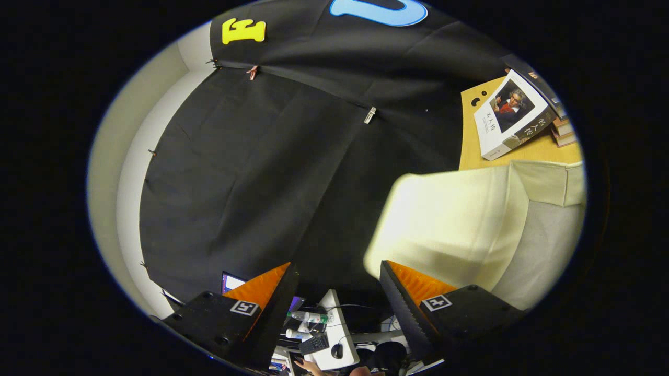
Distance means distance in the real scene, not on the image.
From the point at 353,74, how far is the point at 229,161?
0.72 m

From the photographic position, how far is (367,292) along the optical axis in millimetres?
737

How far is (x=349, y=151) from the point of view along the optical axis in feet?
2.47

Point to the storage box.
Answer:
(470, 224)

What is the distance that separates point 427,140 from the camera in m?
0.79

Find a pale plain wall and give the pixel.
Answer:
[120,172]

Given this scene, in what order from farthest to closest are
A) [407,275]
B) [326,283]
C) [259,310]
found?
1. [326,283]
2. [407,275]
3. [259,310]

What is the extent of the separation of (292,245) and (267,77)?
103.5cm

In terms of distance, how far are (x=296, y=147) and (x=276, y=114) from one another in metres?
0.23

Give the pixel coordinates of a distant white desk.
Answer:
(334, 335)

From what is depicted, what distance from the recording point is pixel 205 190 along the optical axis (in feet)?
2.01

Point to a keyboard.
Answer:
(313,344)

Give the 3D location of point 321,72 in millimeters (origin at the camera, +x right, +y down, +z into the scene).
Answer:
(-88, -688, 629)

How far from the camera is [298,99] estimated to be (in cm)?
71.5

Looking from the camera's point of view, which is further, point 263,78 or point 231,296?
point 263,78

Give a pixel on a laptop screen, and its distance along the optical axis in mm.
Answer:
(232, 281), 487 mm

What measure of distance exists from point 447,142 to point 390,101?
38.2cm

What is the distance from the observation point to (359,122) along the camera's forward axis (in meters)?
0.76

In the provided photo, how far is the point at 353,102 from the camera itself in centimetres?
75.7

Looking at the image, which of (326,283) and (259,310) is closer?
(259,310)

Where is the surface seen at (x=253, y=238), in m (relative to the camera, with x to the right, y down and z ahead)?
(-0.369, 0.215, 0.650)

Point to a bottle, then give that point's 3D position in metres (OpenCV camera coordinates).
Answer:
[308,316], at (-0.127, 0.570, 0.518)

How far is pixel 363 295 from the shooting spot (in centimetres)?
73.3
